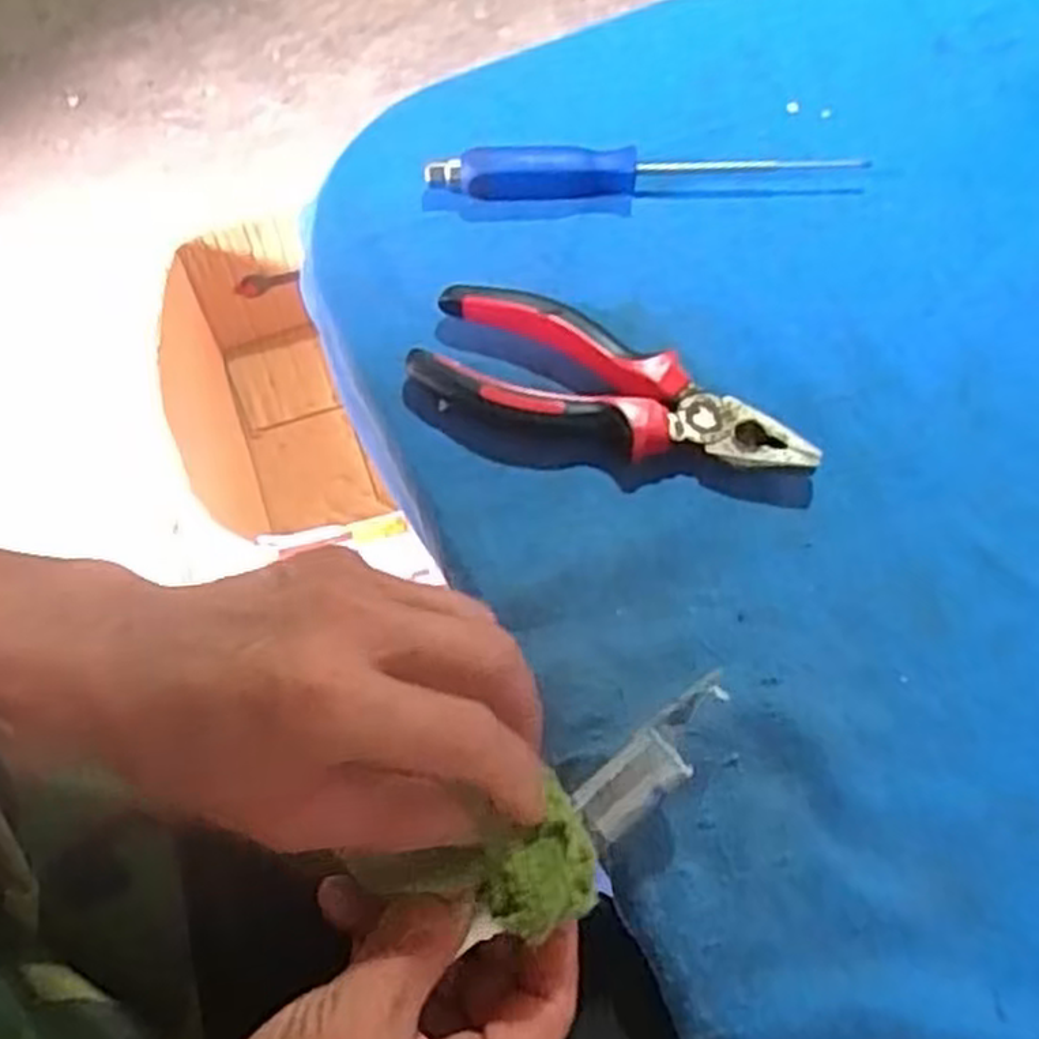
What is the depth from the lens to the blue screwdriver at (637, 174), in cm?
44.6
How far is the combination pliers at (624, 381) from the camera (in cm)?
39.6
